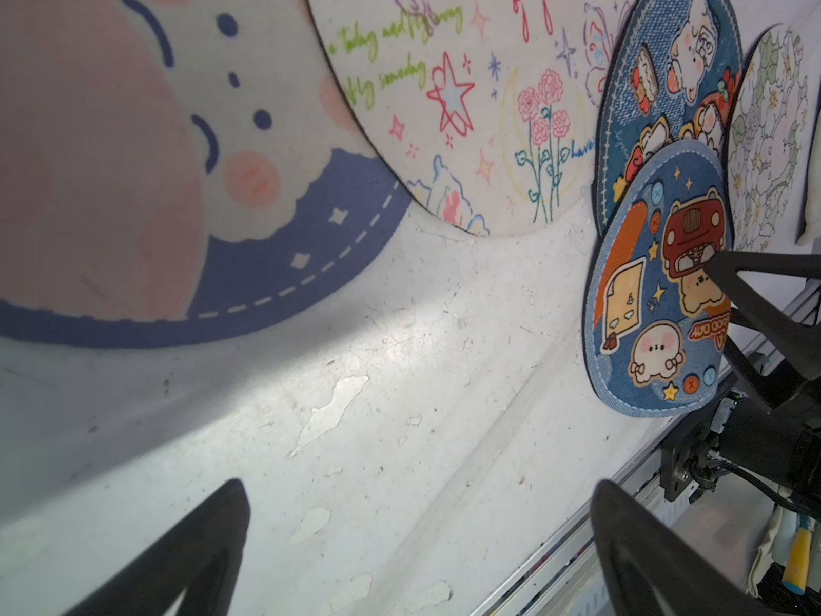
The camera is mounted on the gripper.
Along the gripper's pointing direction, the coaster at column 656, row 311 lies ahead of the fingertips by 15.6 centimeters.
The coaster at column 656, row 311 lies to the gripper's right.
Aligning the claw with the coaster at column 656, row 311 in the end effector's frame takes 16.5 centimeters right and 2.8 centimeters down.
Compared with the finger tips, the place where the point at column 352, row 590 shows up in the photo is lower.
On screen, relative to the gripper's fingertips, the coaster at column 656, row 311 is higher.
